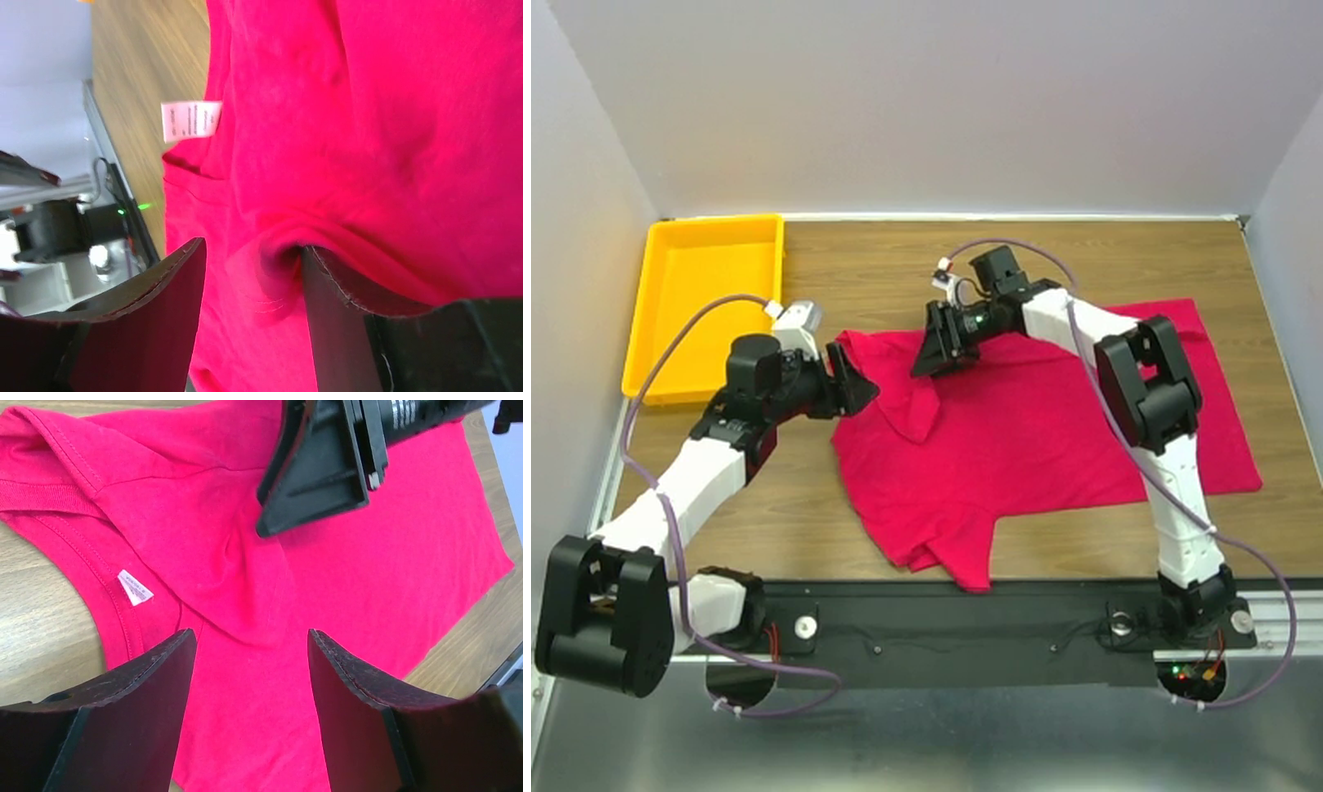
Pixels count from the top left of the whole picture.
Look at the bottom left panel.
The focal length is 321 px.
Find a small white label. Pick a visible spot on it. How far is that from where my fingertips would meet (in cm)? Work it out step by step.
Where the fingertips would meet: pixel (251, 635), depth ~ 14.9 cm
Small white label: pixel (135, 587), depth ~ 23.3 cm
Ahead = object depth - fingertip depth = 23.3 - 14.9 = 8.4 cm
Right of the fingertips ~ -8.8 cm
Down from the fingertips ~ -2.6 cm
Total distance = sqrt(ahead**2 + right**2 + down**2) = sqrt(8.4**2 + (-8.8)**2 + (-2.6)**2) = 12.4 cm
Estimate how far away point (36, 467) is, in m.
0.21
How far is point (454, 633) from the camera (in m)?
0.47
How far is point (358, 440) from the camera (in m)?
0.22
